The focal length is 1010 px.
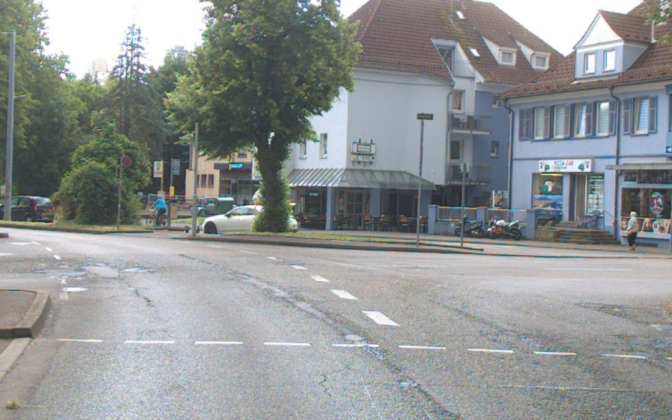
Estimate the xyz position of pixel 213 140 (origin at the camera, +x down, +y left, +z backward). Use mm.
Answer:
(-2591, 4812, -39651)

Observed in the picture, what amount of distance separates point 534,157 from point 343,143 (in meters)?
10.8

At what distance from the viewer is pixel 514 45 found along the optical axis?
62.7 meters

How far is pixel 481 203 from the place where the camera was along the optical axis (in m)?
60.7

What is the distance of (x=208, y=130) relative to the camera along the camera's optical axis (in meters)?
38.7

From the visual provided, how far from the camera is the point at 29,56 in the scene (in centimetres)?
7327

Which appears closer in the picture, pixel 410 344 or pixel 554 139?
pixel 410 344

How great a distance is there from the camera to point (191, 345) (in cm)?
1008

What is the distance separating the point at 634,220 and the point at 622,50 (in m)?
9.37

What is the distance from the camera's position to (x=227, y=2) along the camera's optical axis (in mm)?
34965

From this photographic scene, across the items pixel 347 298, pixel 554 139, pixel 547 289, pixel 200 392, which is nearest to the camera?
pixel 200 392

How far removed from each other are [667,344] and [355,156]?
45.1 m

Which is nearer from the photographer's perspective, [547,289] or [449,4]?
[547,289]

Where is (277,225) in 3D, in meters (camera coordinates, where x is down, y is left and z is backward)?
(0.57, 2.26, -38.74)

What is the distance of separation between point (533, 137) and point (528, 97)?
204 centimetres

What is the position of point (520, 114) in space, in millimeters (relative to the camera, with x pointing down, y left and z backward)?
(-4953, -10028, -54313)

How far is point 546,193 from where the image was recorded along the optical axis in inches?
2064

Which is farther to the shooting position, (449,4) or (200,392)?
(449,4)

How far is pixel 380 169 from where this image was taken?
189 ft

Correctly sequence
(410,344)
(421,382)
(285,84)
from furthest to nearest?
(285,84) → (410,344) → (421,382)

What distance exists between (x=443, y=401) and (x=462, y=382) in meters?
0.88

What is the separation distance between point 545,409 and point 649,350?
4102 mm

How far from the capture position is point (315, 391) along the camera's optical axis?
26.0ft
